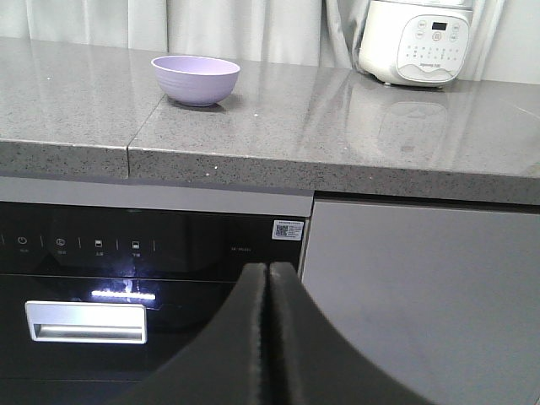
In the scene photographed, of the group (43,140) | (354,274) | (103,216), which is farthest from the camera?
(354,274)

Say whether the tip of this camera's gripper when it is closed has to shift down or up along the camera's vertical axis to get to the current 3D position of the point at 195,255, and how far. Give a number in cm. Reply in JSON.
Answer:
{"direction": "down", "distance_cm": 5.9}

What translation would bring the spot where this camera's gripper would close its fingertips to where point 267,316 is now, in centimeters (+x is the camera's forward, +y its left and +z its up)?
(-1.9, 0.1, -0.1)

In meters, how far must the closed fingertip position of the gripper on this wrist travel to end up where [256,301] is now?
0.027

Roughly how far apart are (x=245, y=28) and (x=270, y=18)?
0.214 ft

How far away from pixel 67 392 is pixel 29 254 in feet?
0.899

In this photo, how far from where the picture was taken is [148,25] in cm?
102.3

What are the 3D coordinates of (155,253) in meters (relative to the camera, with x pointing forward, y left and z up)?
(0.569, 0.154, -0.086)

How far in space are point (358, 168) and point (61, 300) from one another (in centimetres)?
44.8

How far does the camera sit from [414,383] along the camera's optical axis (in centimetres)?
71.2

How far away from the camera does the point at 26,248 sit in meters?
0.555

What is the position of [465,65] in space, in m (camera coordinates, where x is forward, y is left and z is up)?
(1.093, -0.500, 0.320)

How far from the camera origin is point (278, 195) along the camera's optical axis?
0.535 m

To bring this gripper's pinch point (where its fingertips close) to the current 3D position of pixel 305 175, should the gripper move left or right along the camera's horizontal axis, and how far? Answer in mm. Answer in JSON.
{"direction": "right", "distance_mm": 42}

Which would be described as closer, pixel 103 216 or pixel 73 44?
pixel 103 216

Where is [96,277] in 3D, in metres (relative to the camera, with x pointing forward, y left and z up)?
(0.582, 0.238, -0.120)

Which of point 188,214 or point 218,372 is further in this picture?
point 188,214

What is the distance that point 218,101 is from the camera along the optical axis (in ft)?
2.150

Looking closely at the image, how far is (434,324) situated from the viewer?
0.652 meters

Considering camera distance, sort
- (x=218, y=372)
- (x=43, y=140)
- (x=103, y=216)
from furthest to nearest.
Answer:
(x=103, y=216) → (x=43, y=140) → (x=218, y=372)

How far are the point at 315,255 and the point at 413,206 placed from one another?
144mm

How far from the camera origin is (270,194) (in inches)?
20.98

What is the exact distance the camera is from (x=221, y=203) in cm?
53.6

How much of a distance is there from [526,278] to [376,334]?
0.231m

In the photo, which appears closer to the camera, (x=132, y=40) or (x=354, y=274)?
(x=354, y=274)

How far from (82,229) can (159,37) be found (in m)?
0.650

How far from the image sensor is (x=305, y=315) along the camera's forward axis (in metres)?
0.089
